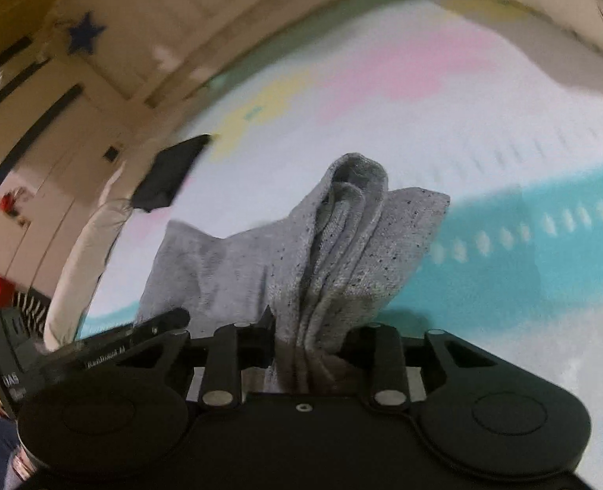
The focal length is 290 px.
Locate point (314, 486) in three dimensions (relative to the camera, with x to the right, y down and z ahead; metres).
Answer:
(0.002, 0.038, 0.035)

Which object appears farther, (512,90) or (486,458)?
(512,90)

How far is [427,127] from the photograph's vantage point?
0.879ft

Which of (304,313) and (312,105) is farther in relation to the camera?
(312,105)

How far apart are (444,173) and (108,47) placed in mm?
1611

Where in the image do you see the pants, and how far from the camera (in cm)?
[342,239], 13.1 cm

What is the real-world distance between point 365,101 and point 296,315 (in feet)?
1.136

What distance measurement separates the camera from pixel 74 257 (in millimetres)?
716

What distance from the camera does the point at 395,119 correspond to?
0.999ft

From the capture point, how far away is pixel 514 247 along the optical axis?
15.7cm

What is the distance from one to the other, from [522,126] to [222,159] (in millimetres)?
522

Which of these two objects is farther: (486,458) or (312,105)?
(312,105)

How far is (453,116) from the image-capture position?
254 mm

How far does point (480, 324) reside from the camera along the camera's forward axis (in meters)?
0.148

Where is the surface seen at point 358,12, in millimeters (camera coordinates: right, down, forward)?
(166, -701, 662)

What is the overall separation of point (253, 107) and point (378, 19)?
0.387 metres

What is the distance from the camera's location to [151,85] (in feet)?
3.719

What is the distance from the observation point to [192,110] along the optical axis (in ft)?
3.669
